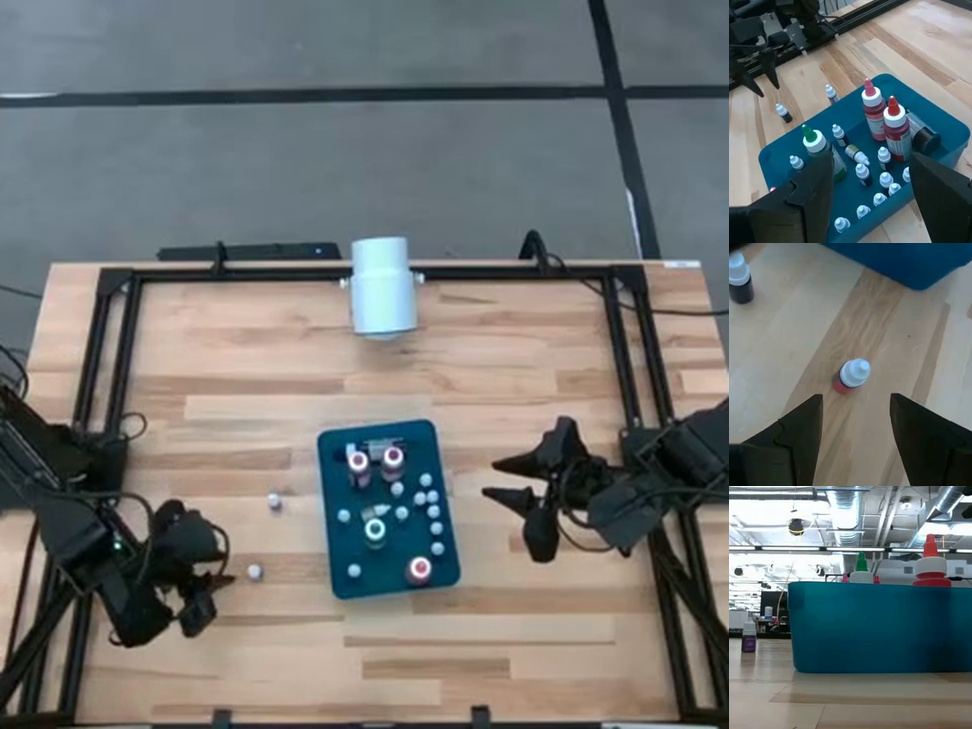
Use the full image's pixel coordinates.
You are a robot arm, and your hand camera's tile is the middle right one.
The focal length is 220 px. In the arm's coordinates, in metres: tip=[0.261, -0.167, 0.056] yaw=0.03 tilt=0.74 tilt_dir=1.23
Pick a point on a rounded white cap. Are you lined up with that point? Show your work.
Rounded white cap: pixel (852, 375)
Going straight down, the gripper lands at: (825, 418)
Offset right in the image ≈ 0.009 m
Offset up in the image ≈ 0.024 m
Image right, in the arm's axes = (cos(yaw), sin(yaw)) = (cos(0.03), sin(0.03)) = (1.000, 0.030)
Image up, in the arm's axes = (-sin(yaw), cos(yaw)) = (-0.030, 1.000)
Move = offset right × image right + offset up × image up = 0.009 × (1.000, 0.030) + 0.024 × (-0.030, 1.000) = (0.008, 0.024) m
New position = tip + move = (0.261, -0.167) + (0.008, 0.024) = (0.269, -0.143) m
Length of the move = √(0.008² + 0.024²) = 0.025 m
Lined up (within 0.02 m)? 0.025 ≥ 0.02, so no
